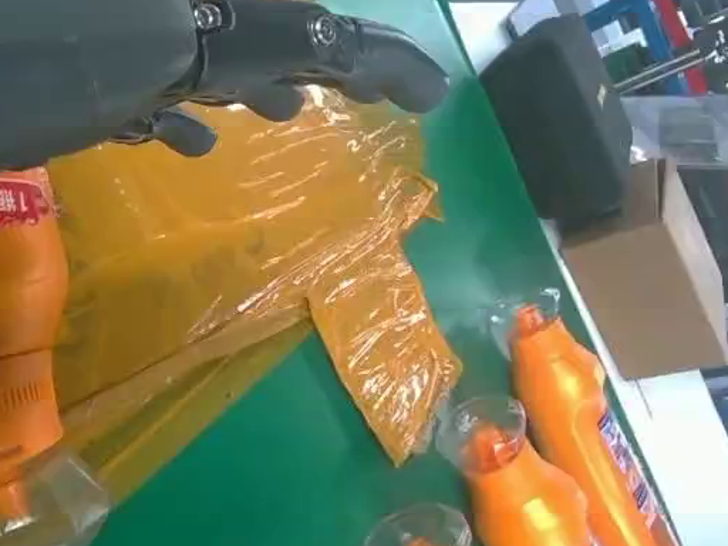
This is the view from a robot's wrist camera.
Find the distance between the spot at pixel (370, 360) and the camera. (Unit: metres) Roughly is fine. 0.40 m
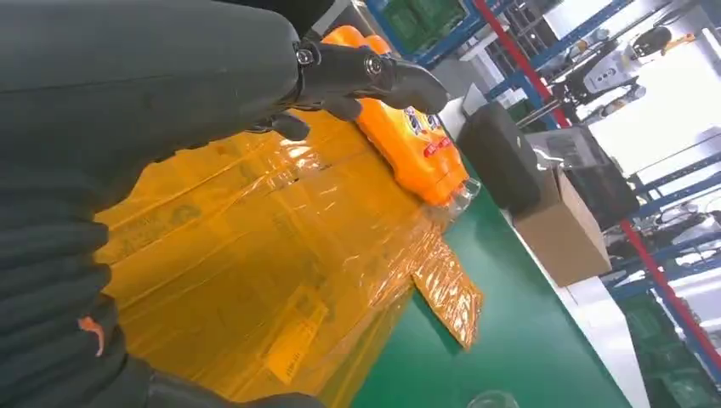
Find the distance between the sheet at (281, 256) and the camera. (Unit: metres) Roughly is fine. 0.31 m
